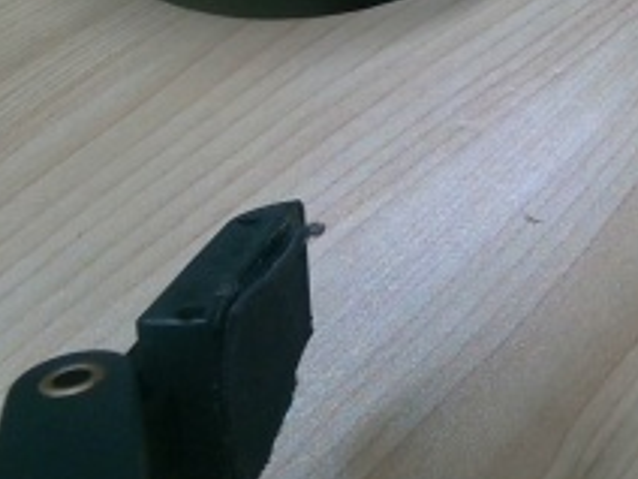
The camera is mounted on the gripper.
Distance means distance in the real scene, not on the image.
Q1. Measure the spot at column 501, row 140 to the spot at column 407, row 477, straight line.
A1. About 8.0 cm, straight-line.

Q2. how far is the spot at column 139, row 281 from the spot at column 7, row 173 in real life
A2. approx 4.9 cm

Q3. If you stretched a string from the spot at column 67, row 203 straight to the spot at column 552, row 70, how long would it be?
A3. They're about 12.2 cm apart.

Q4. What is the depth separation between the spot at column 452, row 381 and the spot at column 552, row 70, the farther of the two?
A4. The spot at column 552, row 70 is 3.5 cm farther back.

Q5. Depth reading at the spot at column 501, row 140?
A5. I'd say 15.2 cm.

